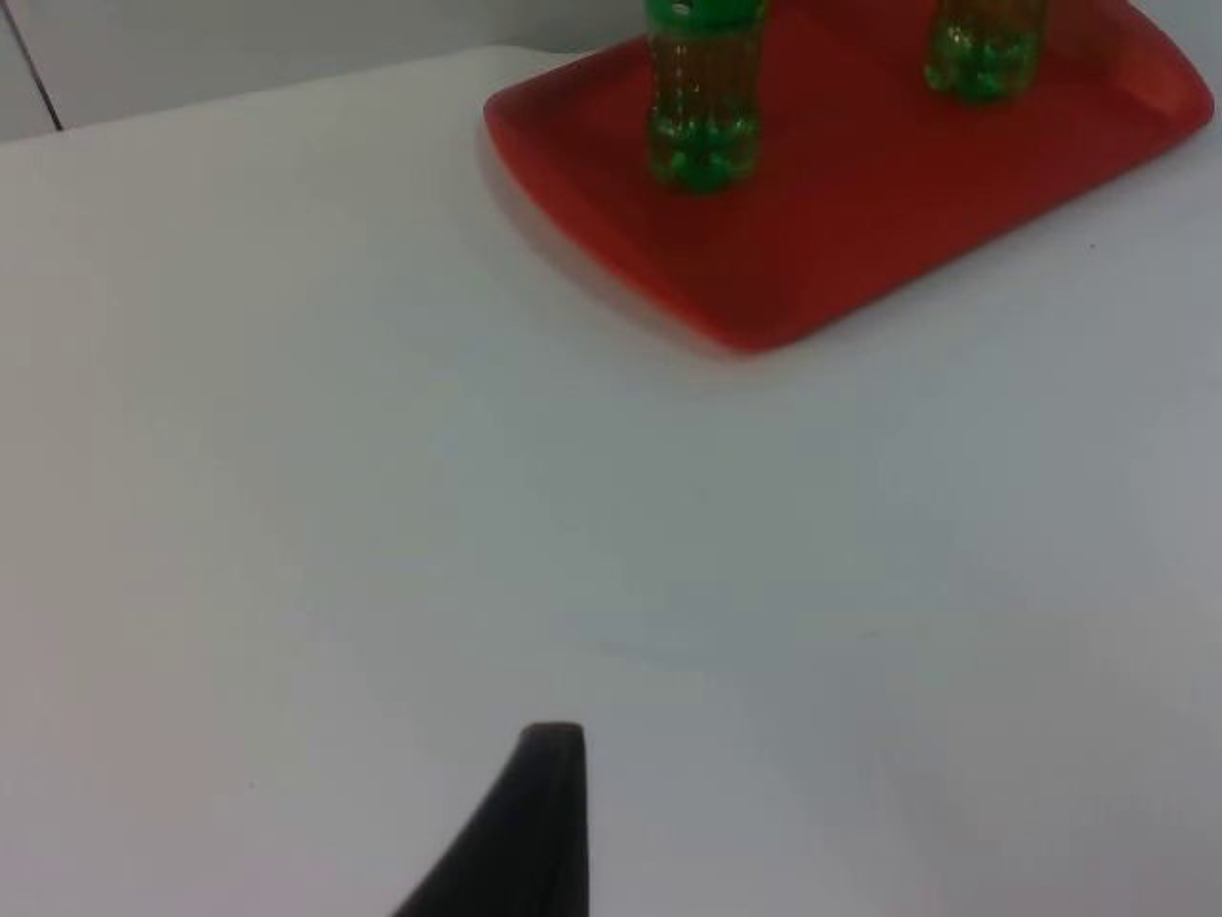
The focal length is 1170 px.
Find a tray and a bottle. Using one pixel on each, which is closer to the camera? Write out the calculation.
Tray: at (884, 176), depth: about 64.5 cm
Bottle: at (701, 39), depth: about 56.5 cm
Depths: 56.5 < 64.5
Answer: bottle
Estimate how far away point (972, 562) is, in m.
0.485
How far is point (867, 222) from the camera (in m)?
0.620
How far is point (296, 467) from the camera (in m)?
0.523
